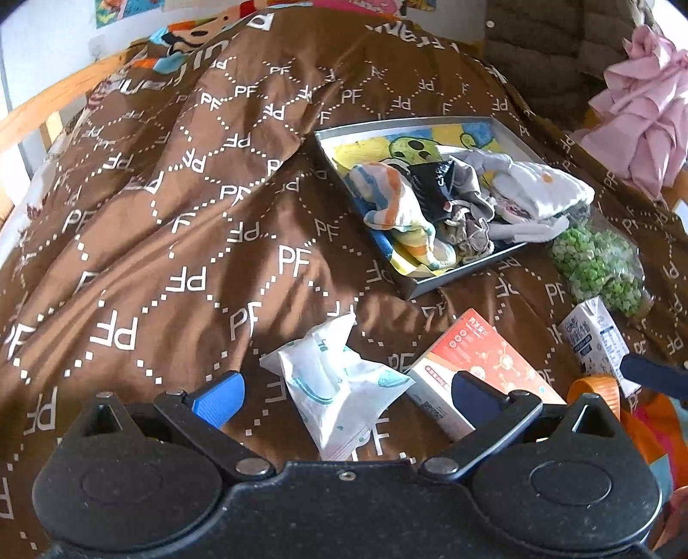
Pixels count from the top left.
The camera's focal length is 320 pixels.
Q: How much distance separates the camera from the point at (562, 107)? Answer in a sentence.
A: Judging by eye, the point at (562, 107) is 543 millimetres from the camera.
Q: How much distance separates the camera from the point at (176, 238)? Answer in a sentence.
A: Judging by eye, the point at (176, 238) is 233 millimetres from the camera.
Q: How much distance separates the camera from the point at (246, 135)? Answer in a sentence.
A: Judging by eye, the point at (246, 135) is 353 millimetres from the camera.
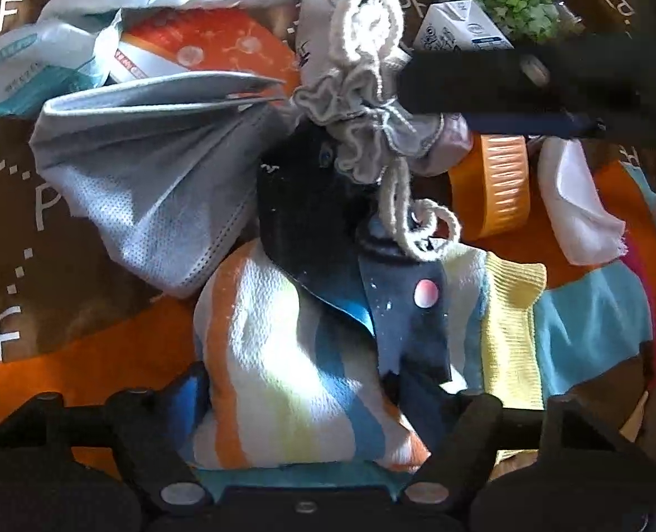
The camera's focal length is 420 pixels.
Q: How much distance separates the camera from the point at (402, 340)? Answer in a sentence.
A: Judging by eye, the point at (402, 340) is 160 millimetres from the camera.
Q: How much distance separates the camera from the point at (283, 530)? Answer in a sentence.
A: Judging by eye, the point at (283, 530) is 52 millimetres from the camera.
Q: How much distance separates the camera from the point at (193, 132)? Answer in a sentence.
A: Judging by eye, the point at (193, 132) is 136 millimetres from the camera.
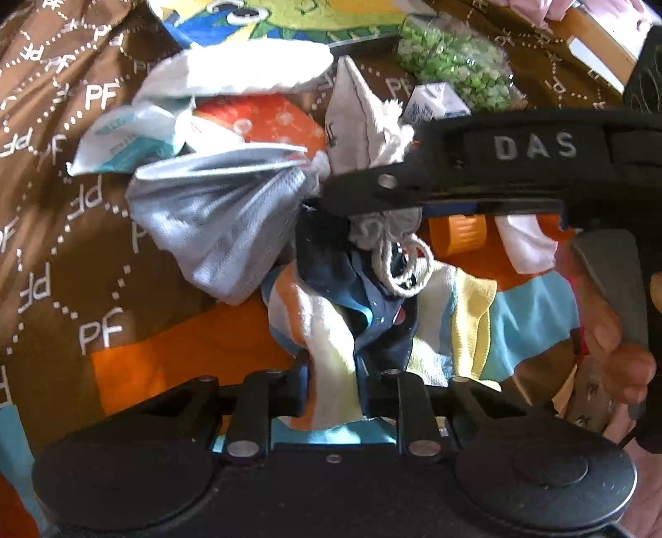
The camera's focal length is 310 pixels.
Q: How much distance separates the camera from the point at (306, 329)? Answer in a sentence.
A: Judging by eye, the point at (306, 329) is 137 millimetres from the camera.
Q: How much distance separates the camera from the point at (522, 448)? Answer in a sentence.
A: Judging by eye, the point at (522, 448) is 53 millimetres from the camera.
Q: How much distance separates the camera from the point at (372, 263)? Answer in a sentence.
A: Judging by eye, the point at (372, 263) is 155 millimetres from the camera.
